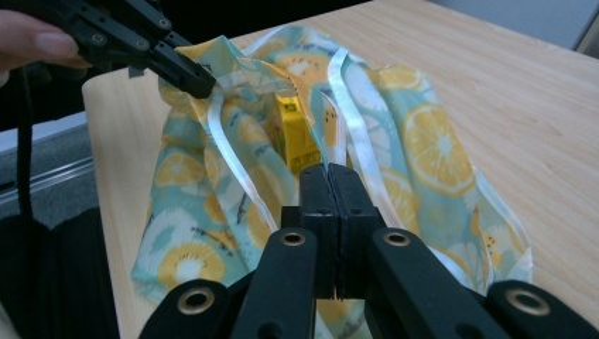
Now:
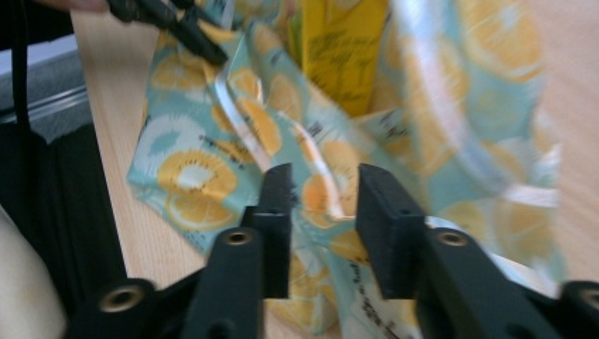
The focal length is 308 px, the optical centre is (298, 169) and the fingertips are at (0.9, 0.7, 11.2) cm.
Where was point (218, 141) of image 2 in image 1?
[209, 231]
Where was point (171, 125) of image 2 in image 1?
[168, 219]
